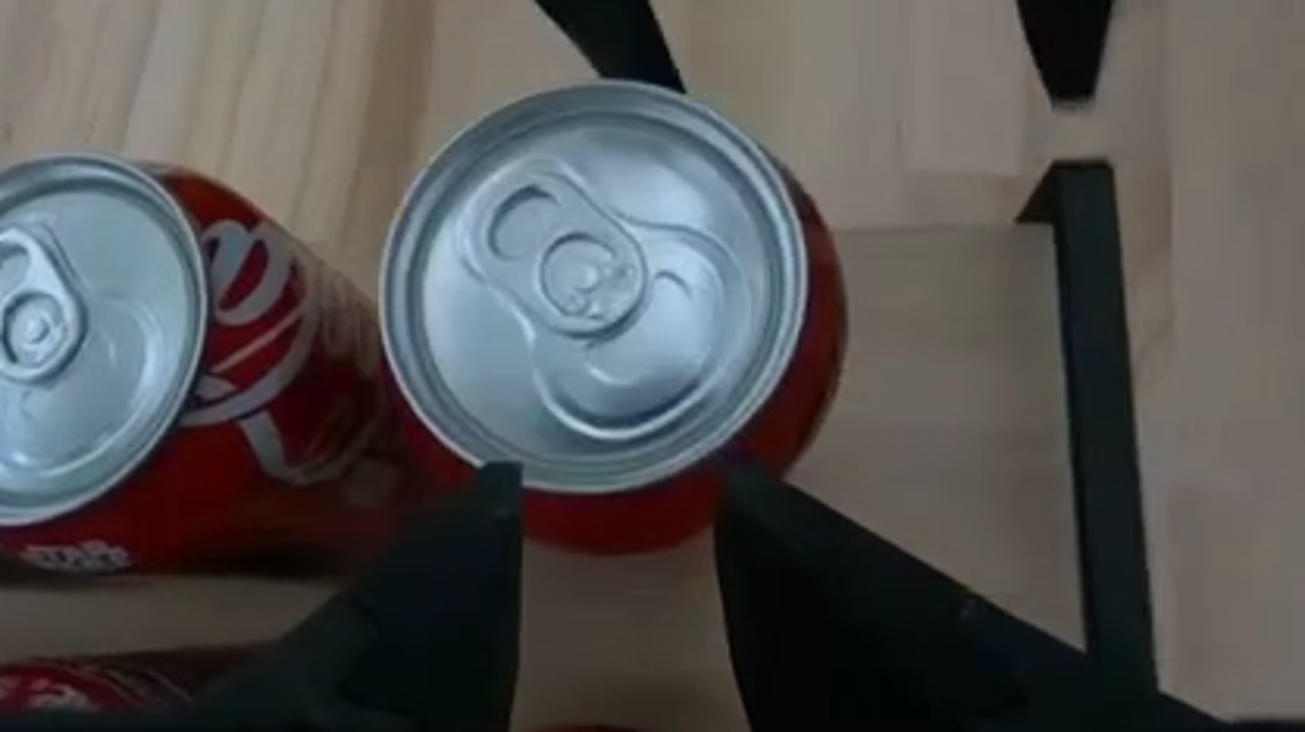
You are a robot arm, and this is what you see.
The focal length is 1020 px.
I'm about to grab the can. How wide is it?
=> roughly 6.4 cm
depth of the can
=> roughly 14.0 cm
